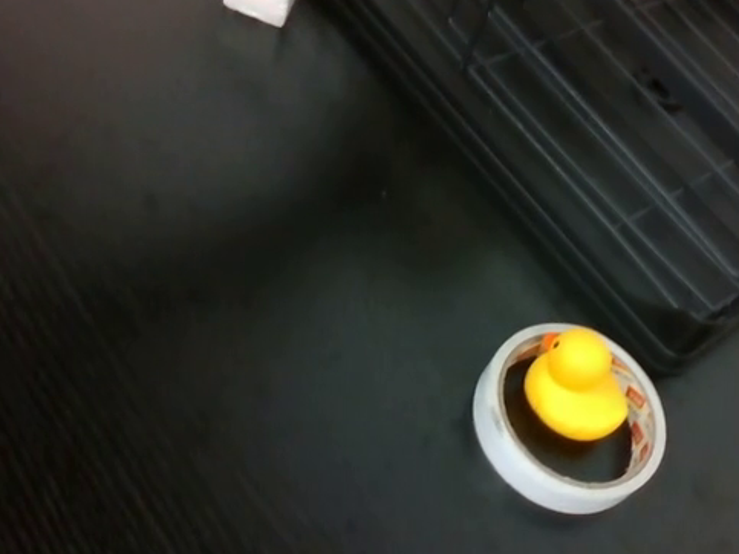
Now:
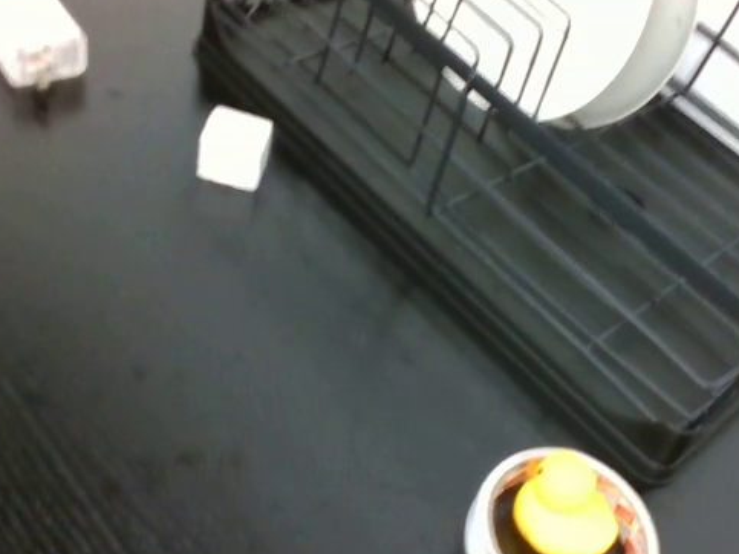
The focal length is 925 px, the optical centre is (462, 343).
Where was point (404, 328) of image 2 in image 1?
[428, 188]
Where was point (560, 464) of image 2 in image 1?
[575, 341]
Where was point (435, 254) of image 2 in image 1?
[466, 115]
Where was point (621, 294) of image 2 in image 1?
[654, 178]
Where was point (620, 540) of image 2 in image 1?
[628, 423]
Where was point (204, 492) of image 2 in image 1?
[213, 330]
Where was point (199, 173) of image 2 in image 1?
[226, 0]
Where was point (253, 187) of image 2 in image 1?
[279, 22]
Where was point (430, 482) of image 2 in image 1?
[443, 346]
